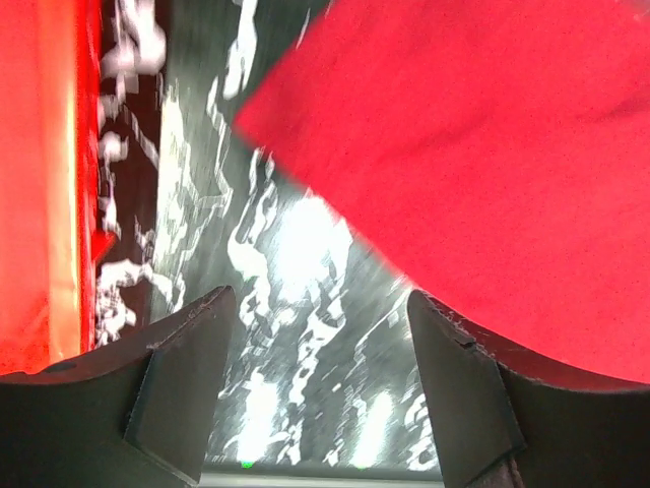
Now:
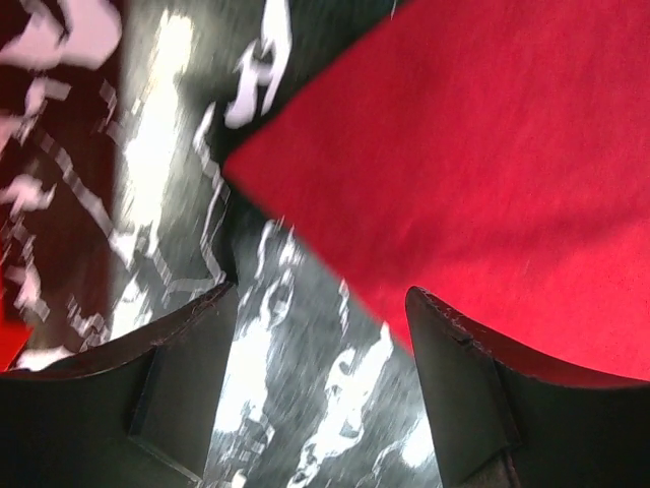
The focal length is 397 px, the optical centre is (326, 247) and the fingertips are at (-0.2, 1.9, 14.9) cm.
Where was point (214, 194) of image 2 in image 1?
[220, 138]
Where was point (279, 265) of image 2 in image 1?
[267, 181]
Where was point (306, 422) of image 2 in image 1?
[300, 314]
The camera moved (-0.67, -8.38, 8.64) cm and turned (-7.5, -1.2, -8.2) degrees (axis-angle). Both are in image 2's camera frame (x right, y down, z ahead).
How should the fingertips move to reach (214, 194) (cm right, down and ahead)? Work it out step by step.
In image 1: (220, 138)
Lens distortion: small
Corrected for the turn = (220, 138) rotated by (7.5, 1.2, 8.2) degrees = (245, 66)
Parallax in y = 66 - 194 = -128 px
Pixels from centre = 66 - 247 = -181 px
Depth = (focal length × move down - pixels from centre × move ahead) / parallax = (397 × (-8.38) - (-181) × 8.64) / (-128) = (-3326.86 - (-1563.84)) / (-128) = -1763.02 / (-128) = 13.8 cm
Right of the camera = (x - centre x) × depth / focal length = (214 - 326) × 13.8 / 397 = -3.9 cm
Down from the camera = (y - centre y) × depth / focal length = (194 - 247) × 13.8 / 397 = -1.8 cm
From the fingertips = (right, down, depth) - fingertips = (-3.9, -1.8, 13.8) - (-0.2, 1.9, 14.9) = (-3.7, -3.7, -1.1) cm
Between the fingers? no
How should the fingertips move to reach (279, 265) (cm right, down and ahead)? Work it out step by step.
In image 1: (267, 181)
Lens distortion: small
Corrected for the turn = (267, 181) rotated by (7.5, 1.2, 8.2) degrees = (288, 119)
Parallax in y = 119 - 265 = -146 px
Pixels from centre = 119 - 247 = -128 px
Depth = (focal length × move down - pixels from centre × move ahead) / parallax = (397 × (-8.38) - (-128) × 8.64) / (-146) = (-3326.86 - (-1105.92)) / (-146) = -2220.94 / (-146) = 15.2 cm
Right of the camera = (x - centre x) × depth / focal length = (279 - 326) × 15.2 / 397 = -1.8 cm
Down from the camera = (y - centre y) × depth / focal length = (265 - 247) × 15.2 / 397 = 0.7 cm
From the fingertips = (right, down, depth) - fingertips = (-1.8, 0.7, 15.2) - (-0.2, 1.9, 14.9) = (-1.6, -1.2, 0.3) cm
Between the fingers? maybe
